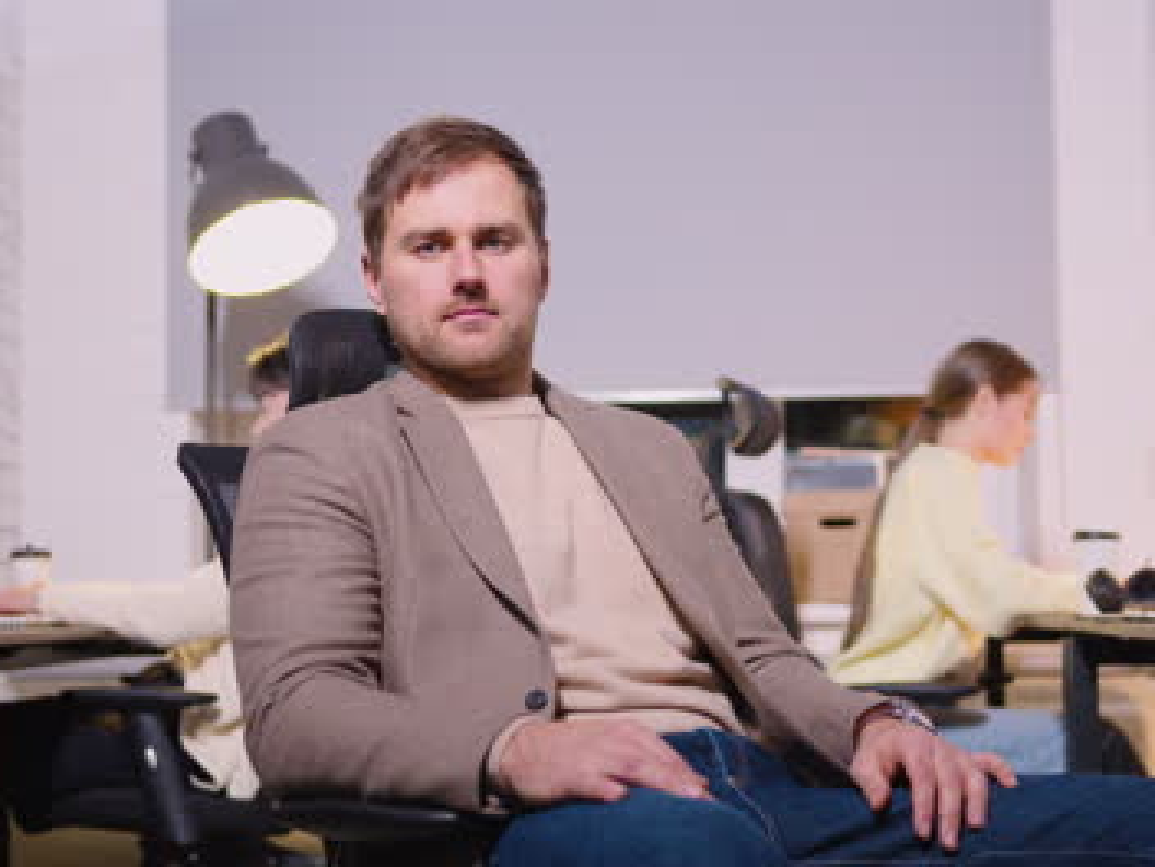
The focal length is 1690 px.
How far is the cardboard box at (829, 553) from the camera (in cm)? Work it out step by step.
Edge pixels: (829, 491), (829, 604)
True size ≈ 28.2 cm
Size in pixels = 604 − 491 = 113 px
Depth = focal length × true size ÷ size in pixels = 1690 × 28.2 ÷ 113 = 421.8 cm
